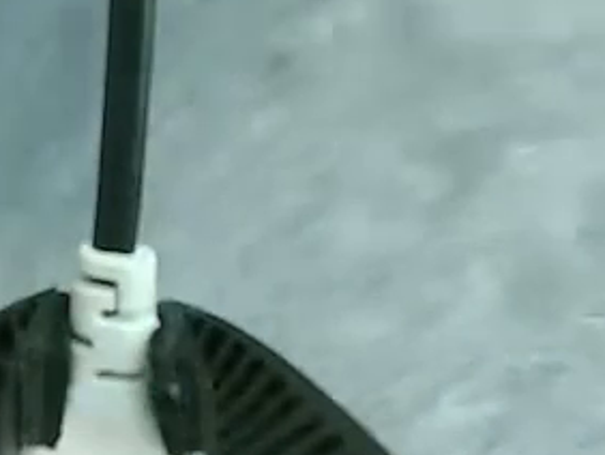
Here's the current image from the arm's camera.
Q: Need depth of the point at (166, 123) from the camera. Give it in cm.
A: 17.0 centimetres
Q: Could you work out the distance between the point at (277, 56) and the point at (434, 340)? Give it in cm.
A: 5.9 centimetres
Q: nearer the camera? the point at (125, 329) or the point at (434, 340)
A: The point at (125, 329)
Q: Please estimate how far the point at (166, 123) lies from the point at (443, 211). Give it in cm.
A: 5.3 centimetres
